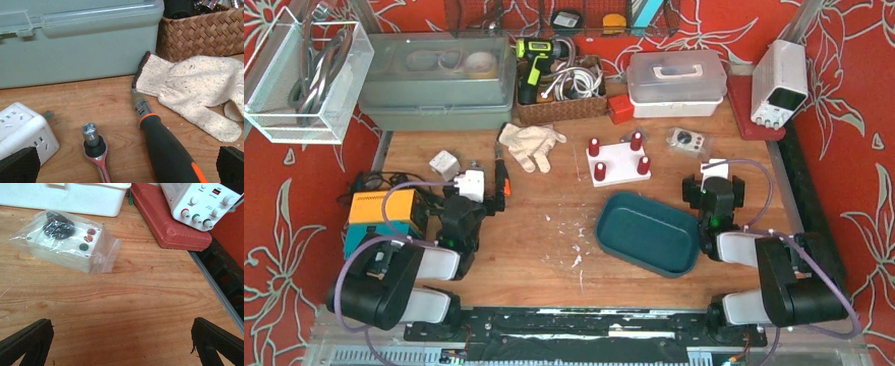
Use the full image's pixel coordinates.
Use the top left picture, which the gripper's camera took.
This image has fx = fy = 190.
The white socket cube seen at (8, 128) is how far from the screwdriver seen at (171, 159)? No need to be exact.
Approx. 15 centimeters.

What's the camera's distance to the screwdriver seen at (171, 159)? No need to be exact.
Approx. 16 centimeters.

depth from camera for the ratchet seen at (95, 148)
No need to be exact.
Approx. 20 centimeters.

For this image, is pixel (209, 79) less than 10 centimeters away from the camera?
No.

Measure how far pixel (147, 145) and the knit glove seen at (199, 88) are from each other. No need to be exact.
Approx. 12 centimeters.

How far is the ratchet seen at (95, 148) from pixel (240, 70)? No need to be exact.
Approx. 22 centimeters.

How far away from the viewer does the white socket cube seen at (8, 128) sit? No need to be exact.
Approx. 18 centimeters.

